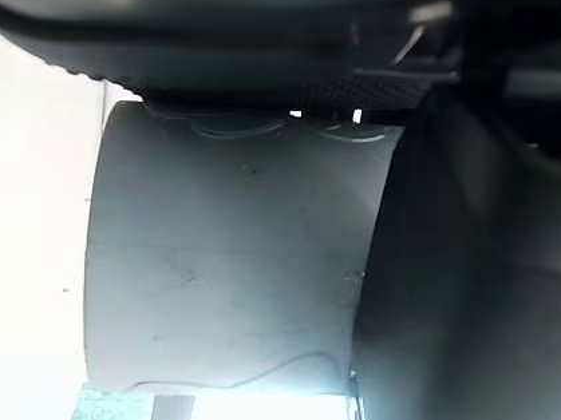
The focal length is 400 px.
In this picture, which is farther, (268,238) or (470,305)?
(268,238)

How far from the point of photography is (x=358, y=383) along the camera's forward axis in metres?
0.072

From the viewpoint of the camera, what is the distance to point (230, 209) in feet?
0.234

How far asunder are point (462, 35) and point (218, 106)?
0.044 metres

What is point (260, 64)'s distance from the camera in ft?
0.189

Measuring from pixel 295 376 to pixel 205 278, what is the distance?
25 mm

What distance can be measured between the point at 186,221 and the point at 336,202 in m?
0.027

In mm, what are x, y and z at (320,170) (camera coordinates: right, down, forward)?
(7, -7, 74)

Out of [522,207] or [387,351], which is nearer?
[522,207]

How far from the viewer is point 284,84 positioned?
0.065 meters

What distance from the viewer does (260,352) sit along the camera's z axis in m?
0.072

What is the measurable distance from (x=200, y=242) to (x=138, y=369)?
26 millimetres

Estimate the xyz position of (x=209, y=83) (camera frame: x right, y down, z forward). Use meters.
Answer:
(-0.012, -0.021, 0.067)

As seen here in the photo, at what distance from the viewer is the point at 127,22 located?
51 millimetres

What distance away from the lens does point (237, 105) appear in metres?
0.076

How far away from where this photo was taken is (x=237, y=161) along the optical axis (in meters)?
0.073

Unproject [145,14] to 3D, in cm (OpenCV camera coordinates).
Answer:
(-1.6, -2.4, 4.9)

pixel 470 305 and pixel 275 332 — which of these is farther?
pixel 275 332

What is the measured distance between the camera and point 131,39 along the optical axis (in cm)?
5.3

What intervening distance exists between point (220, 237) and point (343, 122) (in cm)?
3.3
